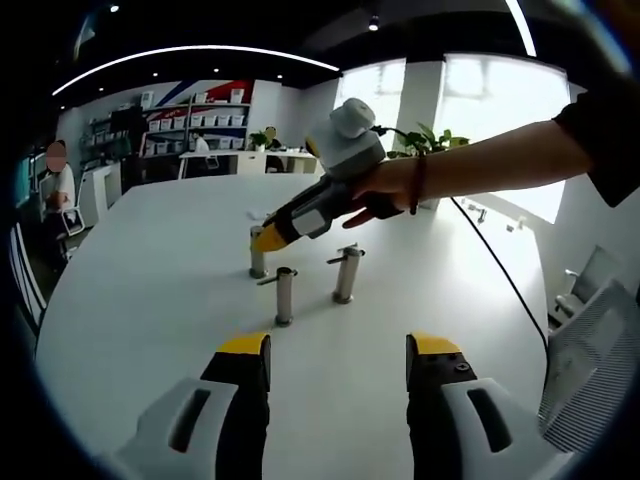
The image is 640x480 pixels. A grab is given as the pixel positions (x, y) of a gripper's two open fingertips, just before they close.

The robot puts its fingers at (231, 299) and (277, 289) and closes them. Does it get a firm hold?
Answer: No

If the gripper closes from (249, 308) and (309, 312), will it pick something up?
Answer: No

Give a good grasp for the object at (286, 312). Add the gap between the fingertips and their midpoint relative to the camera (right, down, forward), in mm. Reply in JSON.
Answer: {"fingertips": [[257, 300], [302, 290]], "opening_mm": 46, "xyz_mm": [-50, 49, 191]}

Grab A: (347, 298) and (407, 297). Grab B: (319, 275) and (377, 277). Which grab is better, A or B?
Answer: B

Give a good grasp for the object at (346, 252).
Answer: [[326, 273], [368, 276]]

